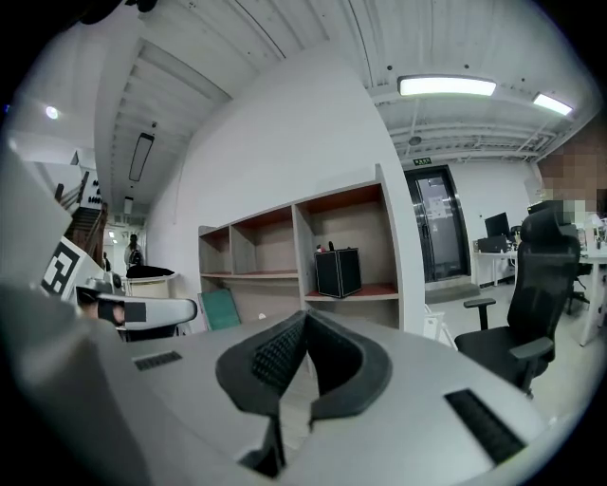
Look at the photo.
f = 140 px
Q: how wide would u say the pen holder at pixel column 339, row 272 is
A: About 11.6 centimetres.
